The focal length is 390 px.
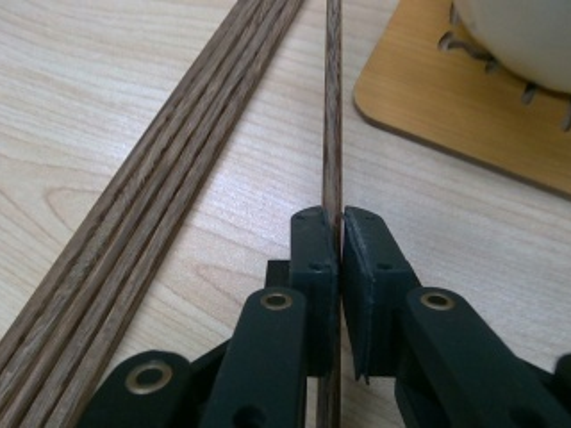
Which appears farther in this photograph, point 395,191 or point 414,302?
point 395,191

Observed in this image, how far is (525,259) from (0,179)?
19.1cm

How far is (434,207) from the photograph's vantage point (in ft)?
0.420

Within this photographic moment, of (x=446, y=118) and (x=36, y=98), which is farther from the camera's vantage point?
(x=36, y=98)

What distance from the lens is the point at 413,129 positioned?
0.443 feet

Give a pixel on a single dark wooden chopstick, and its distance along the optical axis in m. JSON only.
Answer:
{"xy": [332, 107], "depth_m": 0.131}

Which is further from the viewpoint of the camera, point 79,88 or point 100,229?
point 79,88

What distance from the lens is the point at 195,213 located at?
0.453ft

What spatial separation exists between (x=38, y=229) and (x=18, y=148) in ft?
0.124

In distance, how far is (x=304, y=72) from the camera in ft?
0.500

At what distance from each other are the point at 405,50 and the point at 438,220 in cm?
6.8

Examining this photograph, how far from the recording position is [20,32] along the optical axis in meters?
0.178

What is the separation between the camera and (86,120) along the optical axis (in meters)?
0.157

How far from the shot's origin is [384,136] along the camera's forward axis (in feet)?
0.456

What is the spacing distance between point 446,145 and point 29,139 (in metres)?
0.160

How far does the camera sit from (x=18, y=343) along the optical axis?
0.127 meters

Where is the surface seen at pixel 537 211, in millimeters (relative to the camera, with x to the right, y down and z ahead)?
(83, -1, 123)

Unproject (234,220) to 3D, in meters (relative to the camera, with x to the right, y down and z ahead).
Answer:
(-0.017, 0.002, 0.135)
